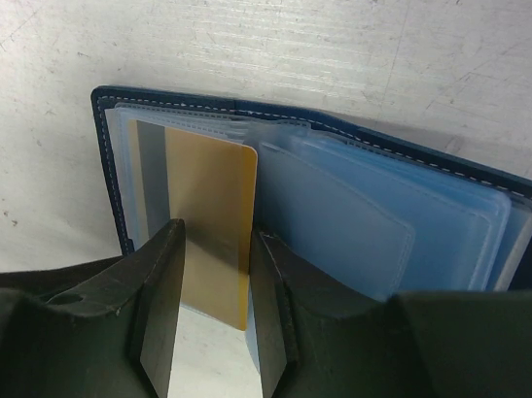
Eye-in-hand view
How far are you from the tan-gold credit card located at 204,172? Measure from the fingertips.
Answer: about 0.027 m
